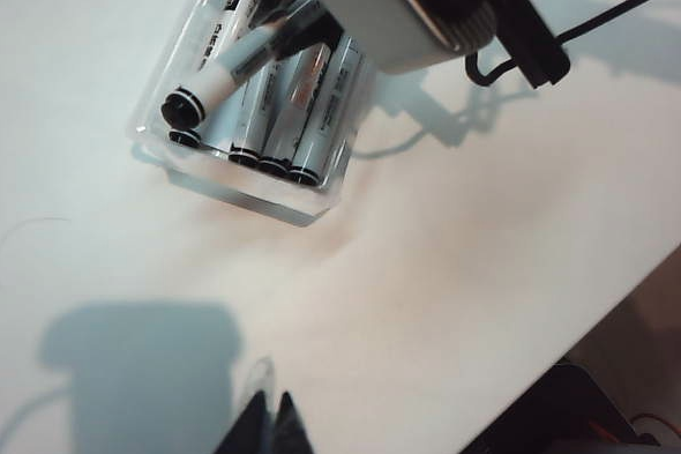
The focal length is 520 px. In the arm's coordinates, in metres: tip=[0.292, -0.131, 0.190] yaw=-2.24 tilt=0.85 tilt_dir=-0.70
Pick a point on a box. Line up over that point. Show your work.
Box: at (289, 202)
Spot straight below the gripper: (285, 400)
Gap right in the picture: about -0.001 m
Gap up in the picture: about 0.086 m
Picture right, in the arm's axes = (cos(yaw), sin(yaw)) = (cos(-2.24), sin(-2.24)) = (-0.620, -0.784)
Picture up, in the arm's axes = (-sin(yaw), cos(yaw)) = (0.784, -0.620)
Move = gap right * picture right + gap up * picture up = -0.001 * (-0.620, -0.784) + 0.086 * (0.784, -0.620) = (0.068, -0.053) m
Goal = tip + move = (0.292, -0.131) + (0.068, -0.053) = (0.360, -0.184) m
Distance to move = sqrt(0.068^2 + (-0.053)^2) = 0.086 m
Already lined up (within 0.02 m)? 0.086 >= 0.02, so no
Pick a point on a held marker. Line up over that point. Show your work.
Held marker: at (226, 69)
Spot straight below the gripper: (285, 400)
Gap right in the picture: about -0.026 m
Gap up in the picture: about 0.120 m
Picture right, in the arm's axes = (cos(yaw), sin(yaw)) = (cos(-2.24), sin(-2.24)) = (-0.620, -0.784)
Picture up, in the arm's axes = (-sin(yaw), cos(yaw)) = (0.784, -0.620)
Move = gap right * picture right + gap up * picture up = -0.026 * (-0.620, -0.784) + 0.120 * (0.784, -0.620) = (0.110, -0.054) m
Goal = tip + move = (0.292, -0.131) + (0.110, -0.054) = (0.402, -0.185) m
Distance to move = sqrt(0.110^2 + (-0.054)^2) = 0.123 m
Already lined up (within 0.02 m)? 0.123 >= 0.02, so no
